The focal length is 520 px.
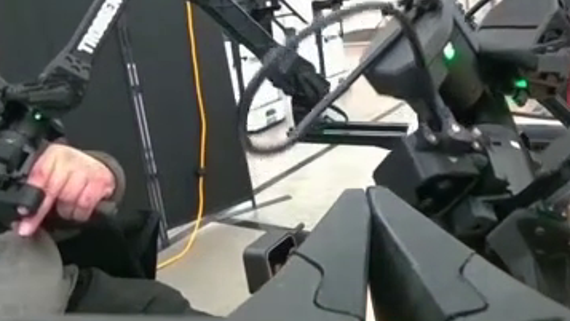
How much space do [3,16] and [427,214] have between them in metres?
2.01

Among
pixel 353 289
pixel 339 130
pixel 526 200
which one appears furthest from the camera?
pixel 339 130

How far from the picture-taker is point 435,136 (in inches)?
12.36

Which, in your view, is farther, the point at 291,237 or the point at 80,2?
the point at 80,2

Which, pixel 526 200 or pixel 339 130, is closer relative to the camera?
pixel 526 200

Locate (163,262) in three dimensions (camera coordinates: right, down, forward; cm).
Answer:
(-49.4, 41.5, 218.0)

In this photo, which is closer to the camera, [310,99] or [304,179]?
[310,99]

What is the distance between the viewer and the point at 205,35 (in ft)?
7.76

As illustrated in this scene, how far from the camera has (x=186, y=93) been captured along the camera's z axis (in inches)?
92.45

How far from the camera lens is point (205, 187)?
2.46 meters

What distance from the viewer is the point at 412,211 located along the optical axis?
8.9cm

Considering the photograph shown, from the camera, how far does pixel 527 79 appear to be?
36.0cm

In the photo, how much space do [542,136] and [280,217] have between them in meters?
1.81

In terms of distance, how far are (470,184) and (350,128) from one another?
1.830 ft

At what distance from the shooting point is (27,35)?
6.400 feet

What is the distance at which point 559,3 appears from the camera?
0.37 meters

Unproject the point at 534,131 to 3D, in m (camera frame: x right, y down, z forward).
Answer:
(0.346, -0.040, 0.690)

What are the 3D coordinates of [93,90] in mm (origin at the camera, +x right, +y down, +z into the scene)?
(-777, -290, 2119)

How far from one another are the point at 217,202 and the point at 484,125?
7.288ft

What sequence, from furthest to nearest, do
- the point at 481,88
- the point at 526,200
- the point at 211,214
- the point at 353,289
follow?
the point at 211,214, the point at 481,88, the point at 526,200, the point at 353,289

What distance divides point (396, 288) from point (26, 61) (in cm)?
216.4

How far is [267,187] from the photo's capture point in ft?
9.38

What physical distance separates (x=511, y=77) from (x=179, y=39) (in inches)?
82.36
